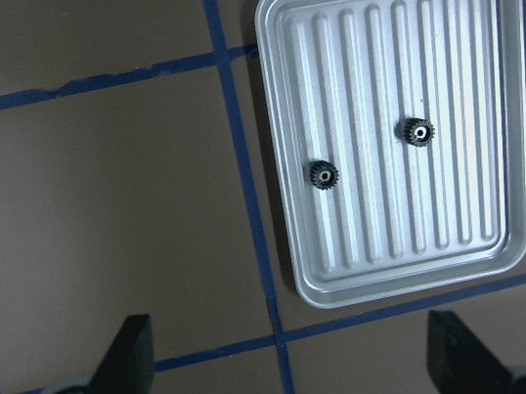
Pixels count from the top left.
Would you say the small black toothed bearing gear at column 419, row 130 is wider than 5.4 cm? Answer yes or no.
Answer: no
